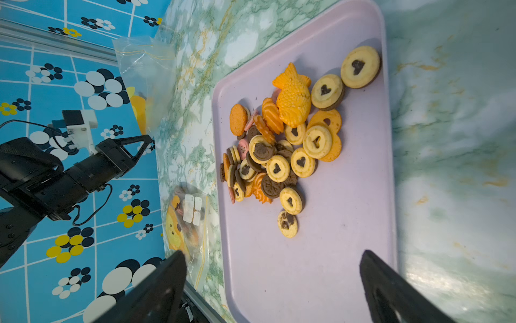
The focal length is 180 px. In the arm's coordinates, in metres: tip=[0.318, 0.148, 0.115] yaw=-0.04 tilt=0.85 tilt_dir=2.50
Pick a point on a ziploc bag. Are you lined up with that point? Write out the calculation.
Ziploc bag: pixel (185, 228)
Going straight down, the gripper lands at: (345, 213)
Gap right in the image ≈ -0.341 m
Gap up in the image ≈ -0.104 m
Image right, in the arm's axes = (cos(yaw), sin(yaw)) = (cos(-0.04), sin(-0.04)) = (0.999, -0.040)
Image up, in the arm's axes = (-sin(yaw), cos(yaw)) = (0.040, 0.999)
Move = gap right × image right + gap up × image up = -0.341 × (0.999, -0.040) + (-0.104) × (0.040, 0.999) = (-0.345, -0.090) m
Target = tip + move = (0.318, 0.148) + (-0.345, -0.090) = (-0.027, 0.058) m
Distance to move = √((-0.345)² + (-0.090)²) = 0.357 m
Lined up (within 0.02 m)? 0.357 ≥ 0.02, so no
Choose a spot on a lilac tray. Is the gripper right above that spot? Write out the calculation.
Lilac tray: pixel (293, 279)
Going straight down, the gripper lands at: (345, 213)
Gap right in the image ≈ -0.062 m
Gap up in the image ≈ -0.092 m
Image right, in the arm's axes = (cos(yaw), sin(yaw)) = (cos(-0.04), sin(-0.04)) = (0.999, -0.040)
Image up, in the arm's axes = (-sin(yaw), cos(yaw)) = (0.040, 0.999)
Move = gap right × image right + gap up × image up = -0.062 × (0.999, -0.040) + (-0.092) × (0.040, 0.999) = (-0.066, -0.089) m
Target = tip + move = (0.318, 0.148) + (-0.066, -0.089) = (0.252, 0.059) m
Distance to move = √((-0.066)² + (-0.089)²) = 0.111 m
Lined up (within 0.02 m)? 0.111 ≥ 0.02, so no
